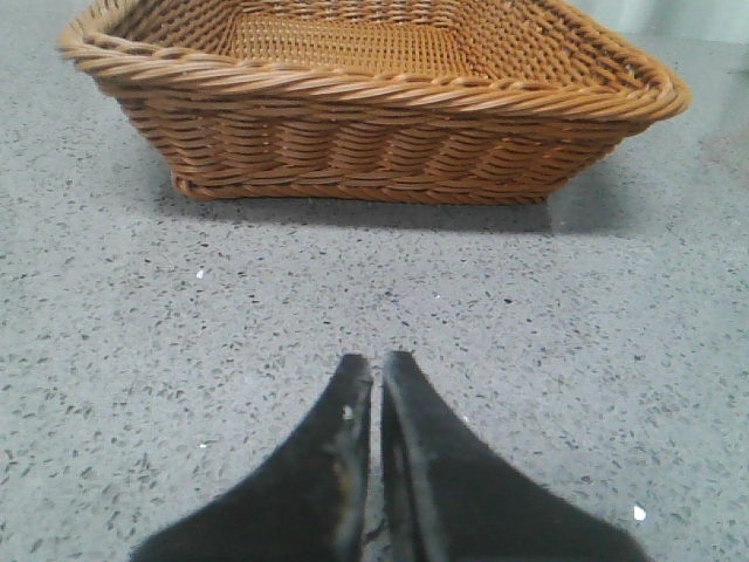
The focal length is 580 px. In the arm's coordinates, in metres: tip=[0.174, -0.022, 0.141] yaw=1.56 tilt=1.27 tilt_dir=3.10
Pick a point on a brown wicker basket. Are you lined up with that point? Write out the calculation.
Brown wicker basket: at (375, 117)
Spot straight below the gripper: (350, 520)
Error right in the image ≈ -0.001 m
Error up in the image ≈ 0.123 m
Image right, in the arm's axes = (cos(yaw), sin(yaw)) = (cos(1.56), sin(1.56)) = (0.011, 1.000)
Image up, in the arm's axes = (-sin(yaw), cos(yaw)) = (-1.000, 0.011)
Move = error right × image right + error up × image up = -0.001 × (0.011, 1.000) + 0.123 × (-1.000, 0.011) = (-0.123, 0.000) m
Target = tip + move = (0.174, -0.022) + (-0.123, 0.000) = (0.051, -0.022) m
Length of the move = √((-0.123)² + 0.000²) = 0.123 m
Lined up (within 0.02 m)? 0.123 ≥ 0.02, so no
